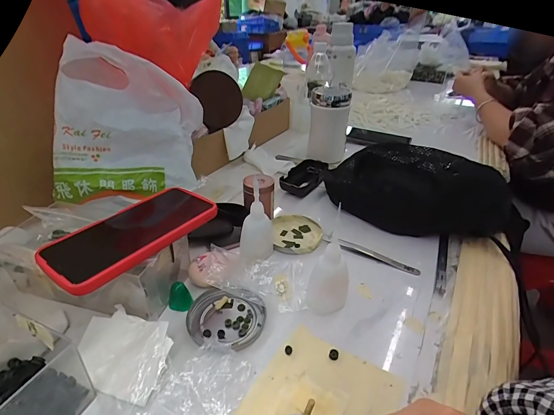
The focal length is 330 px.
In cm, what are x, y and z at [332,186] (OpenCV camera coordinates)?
(8.8, -3.3, 51.5)

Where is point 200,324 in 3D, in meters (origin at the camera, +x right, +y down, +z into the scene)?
(-0.078, 0.121, 0.335)

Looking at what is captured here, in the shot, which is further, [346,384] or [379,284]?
[379,284]

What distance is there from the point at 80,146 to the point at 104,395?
31.8 centimetres

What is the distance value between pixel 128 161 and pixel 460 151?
2.631 feet

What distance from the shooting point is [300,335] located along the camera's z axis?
0.324 metres

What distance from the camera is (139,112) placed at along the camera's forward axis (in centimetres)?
47.2

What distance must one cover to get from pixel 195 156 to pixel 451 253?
442 mm

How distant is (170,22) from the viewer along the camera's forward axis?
1.531 feet

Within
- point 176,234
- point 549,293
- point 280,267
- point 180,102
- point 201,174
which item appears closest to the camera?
point 176,234

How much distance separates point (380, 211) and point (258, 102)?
14.31 inches

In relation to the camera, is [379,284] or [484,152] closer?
[379,284]

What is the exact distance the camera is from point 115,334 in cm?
30.6

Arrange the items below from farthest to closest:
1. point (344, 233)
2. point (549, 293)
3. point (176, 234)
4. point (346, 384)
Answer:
point (549, 293) → point (344, 233) → point (176, 234) → point (346, 384)

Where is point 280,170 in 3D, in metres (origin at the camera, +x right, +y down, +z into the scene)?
(0.006, -0.071, 0.634)

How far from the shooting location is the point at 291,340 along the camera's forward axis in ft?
1.046

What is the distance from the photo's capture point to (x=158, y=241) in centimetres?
31.5

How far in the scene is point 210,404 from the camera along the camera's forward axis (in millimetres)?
264

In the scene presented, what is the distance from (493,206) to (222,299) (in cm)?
37.4

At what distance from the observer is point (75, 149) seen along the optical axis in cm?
44.0

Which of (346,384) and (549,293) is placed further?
(549,293)

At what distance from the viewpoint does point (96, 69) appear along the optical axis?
17.03 inches

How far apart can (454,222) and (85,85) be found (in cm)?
53.6
